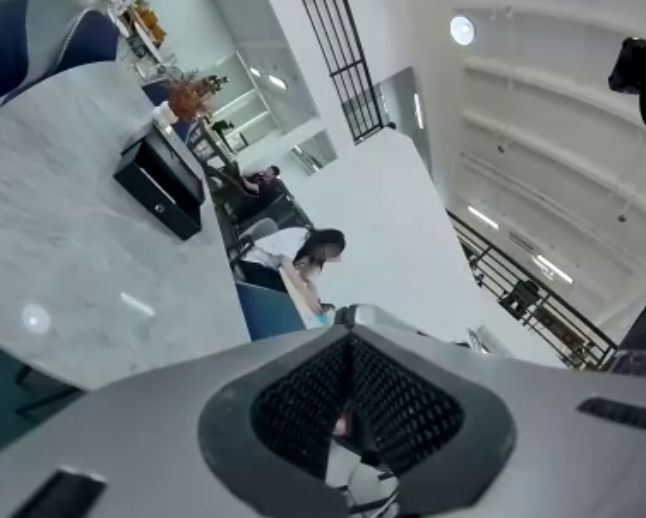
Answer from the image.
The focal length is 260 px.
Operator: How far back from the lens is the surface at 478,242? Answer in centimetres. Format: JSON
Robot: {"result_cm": 541}
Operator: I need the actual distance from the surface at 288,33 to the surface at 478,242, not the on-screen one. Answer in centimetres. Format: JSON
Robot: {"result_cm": 573}
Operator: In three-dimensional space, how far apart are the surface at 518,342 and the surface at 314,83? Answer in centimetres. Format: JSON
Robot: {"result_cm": 549}
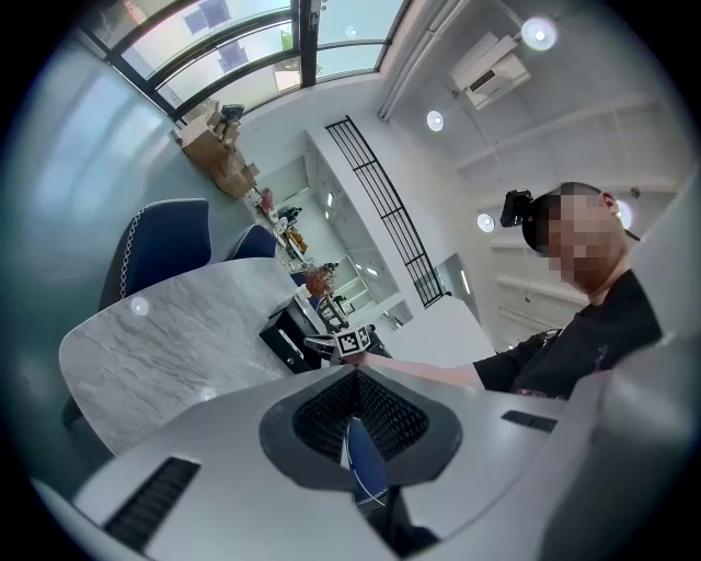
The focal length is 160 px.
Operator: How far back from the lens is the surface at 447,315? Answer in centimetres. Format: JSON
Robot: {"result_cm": 362}
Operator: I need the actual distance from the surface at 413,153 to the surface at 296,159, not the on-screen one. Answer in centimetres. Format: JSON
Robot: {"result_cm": 325}
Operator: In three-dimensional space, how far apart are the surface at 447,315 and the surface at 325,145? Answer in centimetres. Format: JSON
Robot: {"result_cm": 515}
